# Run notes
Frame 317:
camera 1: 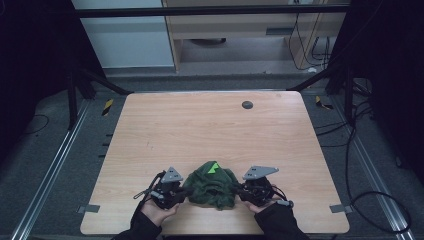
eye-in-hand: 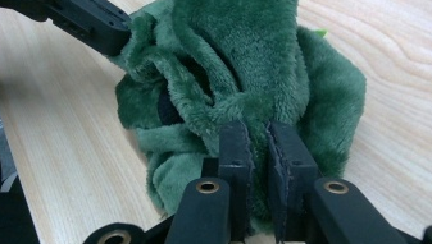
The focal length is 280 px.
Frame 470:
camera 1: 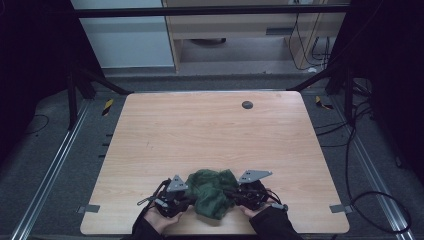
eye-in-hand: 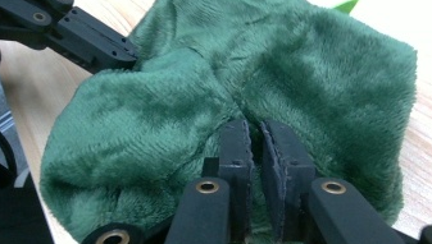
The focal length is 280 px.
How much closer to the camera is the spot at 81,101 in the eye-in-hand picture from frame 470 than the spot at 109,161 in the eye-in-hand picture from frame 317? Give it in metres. 0.077 metres
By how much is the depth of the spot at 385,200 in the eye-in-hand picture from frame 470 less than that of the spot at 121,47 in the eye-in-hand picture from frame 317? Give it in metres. 0.084 metres
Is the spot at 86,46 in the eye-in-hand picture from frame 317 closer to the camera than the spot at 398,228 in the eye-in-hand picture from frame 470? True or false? false
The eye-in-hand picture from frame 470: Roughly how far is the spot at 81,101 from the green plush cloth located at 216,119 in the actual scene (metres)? ~0.054 metres
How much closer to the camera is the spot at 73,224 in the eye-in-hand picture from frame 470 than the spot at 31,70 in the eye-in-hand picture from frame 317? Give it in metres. 0.176 metres
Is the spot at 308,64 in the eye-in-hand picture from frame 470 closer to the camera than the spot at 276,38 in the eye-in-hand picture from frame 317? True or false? false
